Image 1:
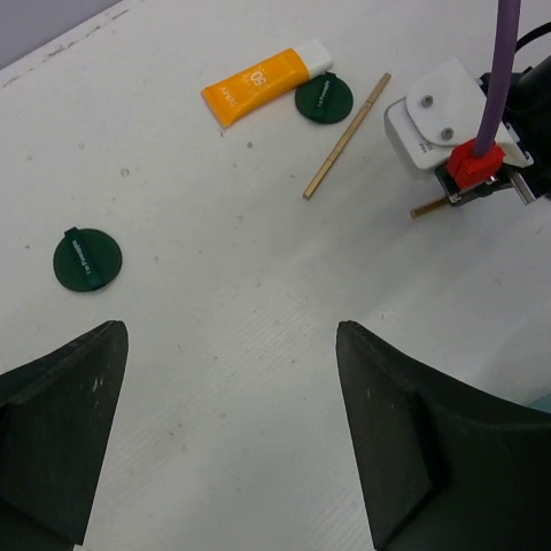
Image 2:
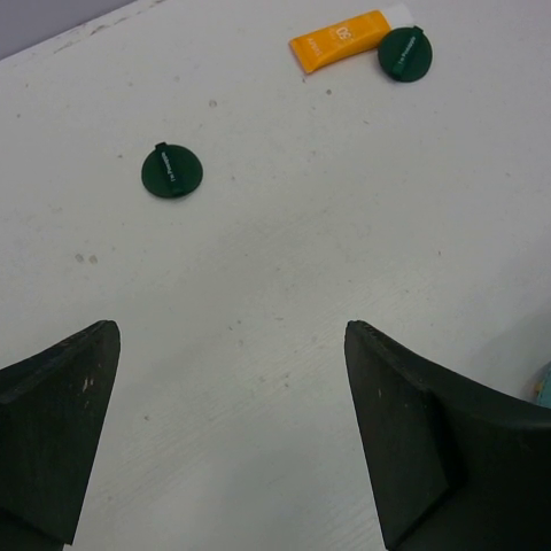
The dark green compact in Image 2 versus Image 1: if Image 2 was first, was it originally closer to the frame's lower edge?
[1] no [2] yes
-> [1] no
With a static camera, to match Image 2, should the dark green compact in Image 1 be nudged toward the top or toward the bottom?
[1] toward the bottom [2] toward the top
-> [2] toward the top
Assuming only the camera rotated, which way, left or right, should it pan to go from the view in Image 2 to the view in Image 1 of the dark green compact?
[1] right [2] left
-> [1] right
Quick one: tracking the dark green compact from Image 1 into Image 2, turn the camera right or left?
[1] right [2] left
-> [1] right
